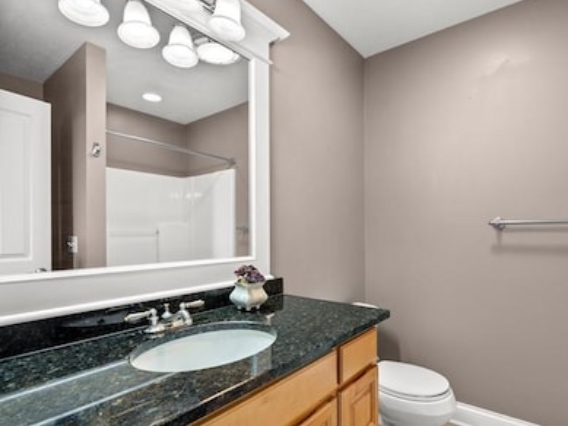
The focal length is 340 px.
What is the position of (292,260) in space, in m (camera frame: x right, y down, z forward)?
(0.05, 0.26, 1.76)

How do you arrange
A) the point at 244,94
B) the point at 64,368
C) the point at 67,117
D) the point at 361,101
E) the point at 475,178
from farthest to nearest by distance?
1. the point at 361,101
2. the point at 475,178
3. the point at 244,94
4. the point at 67,117
5. the point at 64,368

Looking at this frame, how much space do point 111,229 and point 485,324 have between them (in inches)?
76.0

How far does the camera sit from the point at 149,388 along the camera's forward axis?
26.5 inches

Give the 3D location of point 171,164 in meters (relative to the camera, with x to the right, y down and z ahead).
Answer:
(-0.41, -0.17, 1.29)

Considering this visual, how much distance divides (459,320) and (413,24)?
1.77m

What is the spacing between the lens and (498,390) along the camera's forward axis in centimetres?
175

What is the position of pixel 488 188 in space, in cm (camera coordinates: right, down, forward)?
(116, -13, 184)

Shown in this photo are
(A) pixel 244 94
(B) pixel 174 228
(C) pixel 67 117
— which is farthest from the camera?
(A) pixel 244 94

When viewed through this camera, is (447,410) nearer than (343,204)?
Yes

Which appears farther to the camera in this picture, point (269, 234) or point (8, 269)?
point (269, 234)

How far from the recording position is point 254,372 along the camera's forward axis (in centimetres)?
74

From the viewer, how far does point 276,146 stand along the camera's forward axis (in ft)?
5.61

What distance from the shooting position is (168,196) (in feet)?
4.16

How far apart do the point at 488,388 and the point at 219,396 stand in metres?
1.84

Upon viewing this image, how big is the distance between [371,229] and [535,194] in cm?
95

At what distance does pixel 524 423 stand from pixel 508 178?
1.33 m

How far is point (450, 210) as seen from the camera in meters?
1.96

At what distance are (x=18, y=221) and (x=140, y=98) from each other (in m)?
0.56

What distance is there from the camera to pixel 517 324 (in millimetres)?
1715

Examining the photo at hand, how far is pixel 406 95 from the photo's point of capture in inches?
85.8

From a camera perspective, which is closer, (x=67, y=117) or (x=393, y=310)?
(x=67, y=117)

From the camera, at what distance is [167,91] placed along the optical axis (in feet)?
4.35
